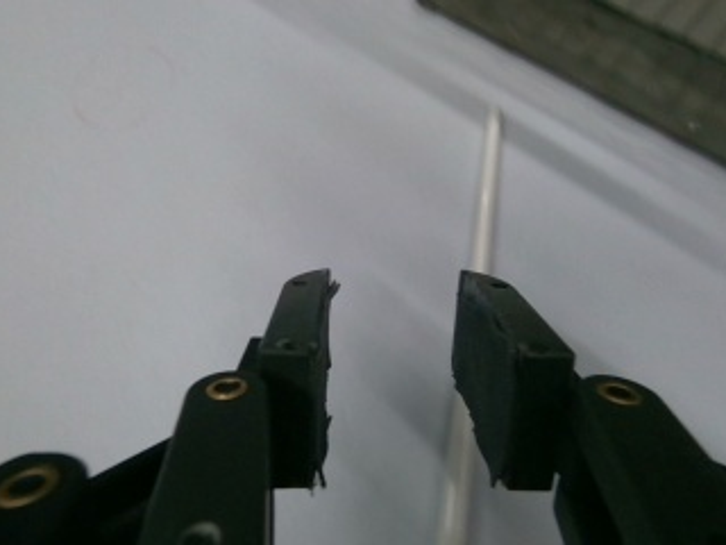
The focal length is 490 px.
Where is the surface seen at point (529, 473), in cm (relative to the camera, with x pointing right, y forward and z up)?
(2.5, 7.5, -3.0)

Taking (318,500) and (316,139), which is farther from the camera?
(316,139)

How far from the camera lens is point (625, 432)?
0.06 m

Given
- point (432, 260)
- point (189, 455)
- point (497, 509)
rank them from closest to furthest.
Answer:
1. point (189, 455)
2. point (497, 509)
3. point (432, 260)

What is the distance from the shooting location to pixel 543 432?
0.239ft

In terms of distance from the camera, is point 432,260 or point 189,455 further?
point 432,260

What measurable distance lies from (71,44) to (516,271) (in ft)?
0.63

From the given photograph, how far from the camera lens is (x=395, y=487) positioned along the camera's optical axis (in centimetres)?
12.6

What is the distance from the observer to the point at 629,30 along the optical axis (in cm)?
14.2

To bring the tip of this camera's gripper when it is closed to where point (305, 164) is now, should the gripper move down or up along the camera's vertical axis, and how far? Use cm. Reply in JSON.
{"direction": "up", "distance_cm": 4.2}

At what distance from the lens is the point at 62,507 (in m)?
0.05

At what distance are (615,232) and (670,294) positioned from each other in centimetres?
2.2

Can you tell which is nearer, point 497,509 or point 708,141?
point 497,509

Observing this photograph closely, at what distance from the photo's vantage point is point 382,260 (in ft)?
0.49

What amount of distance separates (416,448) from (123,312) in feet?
0.31

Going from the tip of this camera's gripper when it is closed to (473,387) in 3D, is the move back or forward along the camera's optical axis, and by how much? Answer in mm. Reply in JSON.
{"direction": "back", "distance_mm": 23}

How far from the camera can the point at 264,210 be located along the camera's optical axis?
15.8 cm

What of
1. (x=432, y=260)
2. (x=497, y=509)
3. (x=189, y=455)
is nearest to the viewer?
(x=189, y=455)

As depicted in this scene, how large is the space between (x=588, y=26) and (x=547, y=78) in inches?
0.94

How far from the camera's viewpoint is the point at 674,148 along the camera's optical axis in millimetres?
156

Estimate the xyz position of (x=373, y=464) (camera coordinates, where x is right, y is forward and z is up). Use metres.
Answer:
(0.003, 0.128, -0.050)

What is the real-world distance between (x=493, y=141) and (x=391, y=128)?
0.03 meters

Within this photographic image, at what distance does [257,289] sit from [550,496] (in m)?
0.10

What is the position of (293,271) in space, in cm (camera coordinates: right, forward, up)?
(-2.1, 15.0, 0.0)

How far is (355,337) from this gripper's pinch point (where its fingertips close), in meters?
0.03

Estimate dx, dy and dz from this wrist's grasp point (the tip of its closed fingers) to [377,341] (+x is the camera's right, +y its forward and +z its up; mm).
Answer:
(0, 27, -13)

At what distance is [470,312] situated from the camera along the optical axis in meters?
0.09
